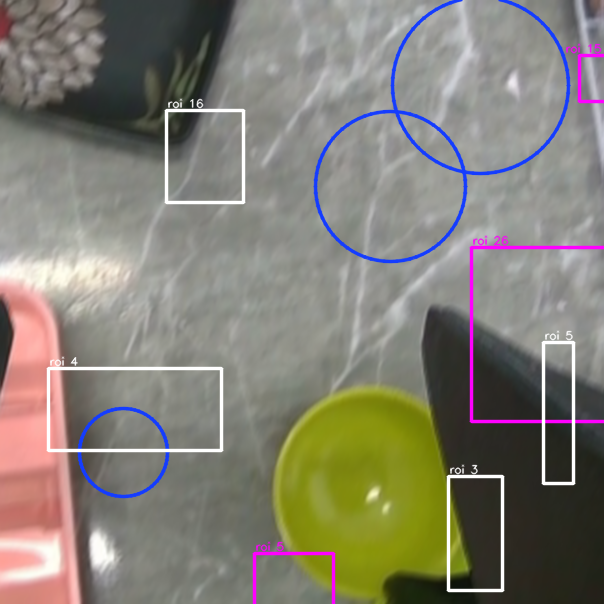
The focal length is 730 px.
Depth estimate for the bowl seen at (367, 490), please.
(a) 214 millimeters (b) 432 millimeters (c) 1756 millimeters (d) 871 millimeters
b
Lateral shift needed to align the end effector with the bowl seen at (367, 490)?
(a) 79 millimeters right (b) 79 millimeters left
a
